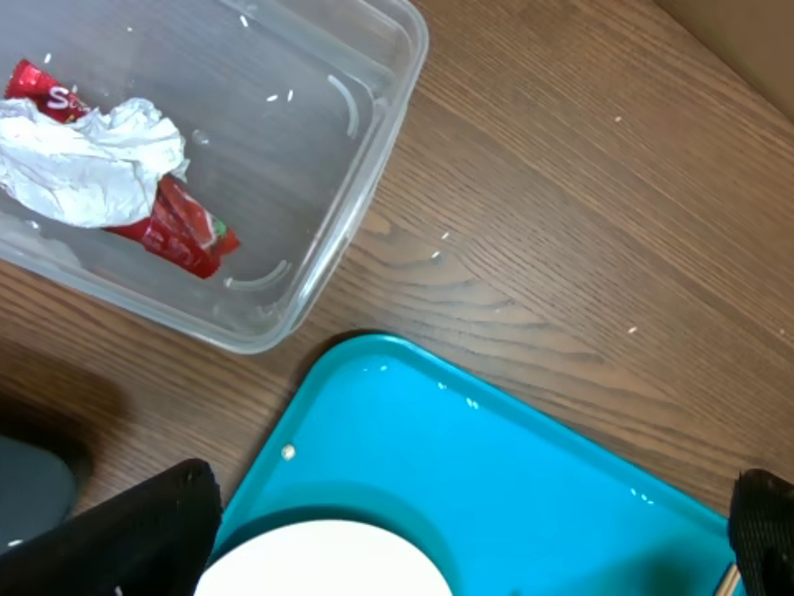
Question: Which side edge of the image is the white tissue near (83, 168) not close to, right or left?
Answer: Right

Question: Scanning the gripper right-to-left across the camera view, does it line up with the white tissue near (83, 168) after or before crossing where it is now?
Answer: After

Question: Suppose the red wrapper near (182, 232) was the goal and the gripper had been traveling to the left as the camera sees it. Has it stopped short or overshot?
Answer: Stopped short

